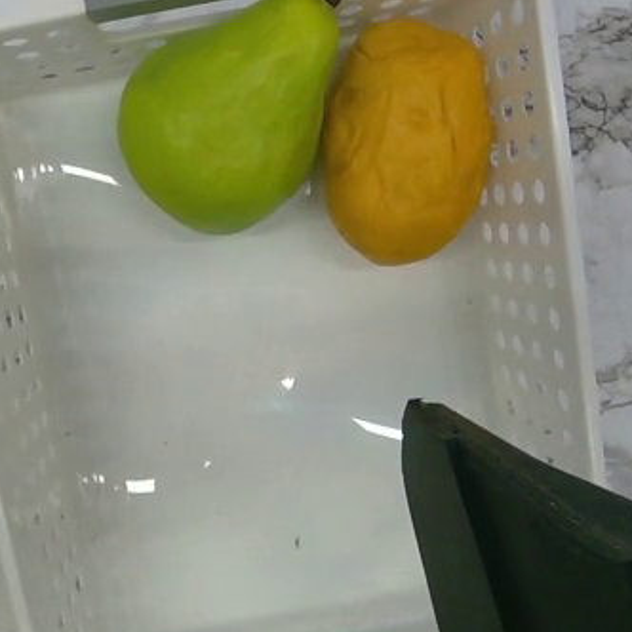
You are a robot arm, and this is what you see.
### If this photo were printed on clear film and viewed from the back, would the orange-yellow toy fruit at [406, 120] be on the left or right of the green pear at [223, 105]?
left

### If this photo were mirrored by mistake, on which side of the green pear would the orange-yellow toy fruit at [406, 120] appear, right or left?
left

